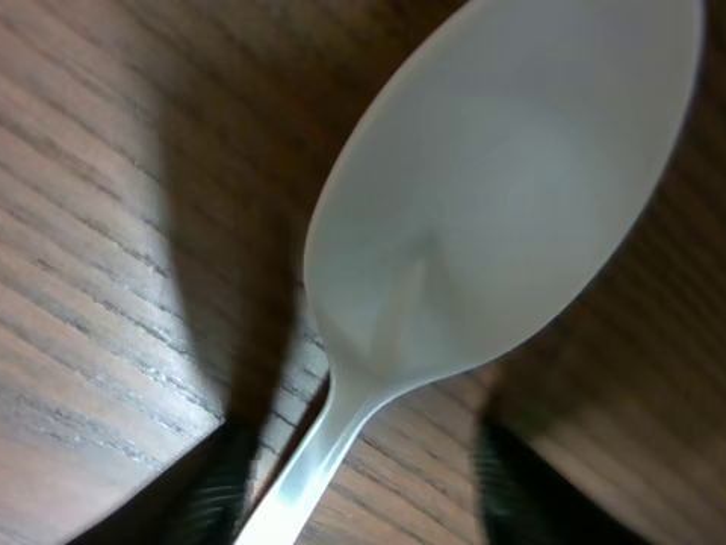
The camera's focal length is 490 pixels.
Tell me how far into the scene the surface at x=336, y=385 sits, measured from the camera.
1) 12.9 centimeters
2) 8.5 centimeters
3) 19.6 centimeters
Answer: 2) 8.5 centimeters
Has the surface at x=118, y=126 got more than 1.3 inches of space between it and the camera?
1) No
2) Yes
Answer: 2) Yes
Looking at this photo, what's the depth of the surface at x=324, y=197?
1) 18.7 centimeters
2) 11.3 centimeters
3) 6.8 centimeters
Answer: 3) 6.8 centimeters
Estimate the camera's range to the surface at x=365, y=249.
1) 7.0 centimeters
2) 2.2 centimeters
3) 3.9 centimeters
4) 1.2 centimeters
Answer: 1) 7.0 centimeters
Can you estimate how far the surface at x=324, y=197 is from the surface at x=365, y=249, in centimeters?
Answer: 0.9 centimeters
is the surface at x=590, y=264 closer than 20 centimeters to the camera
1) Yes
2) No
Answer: 1) Yes
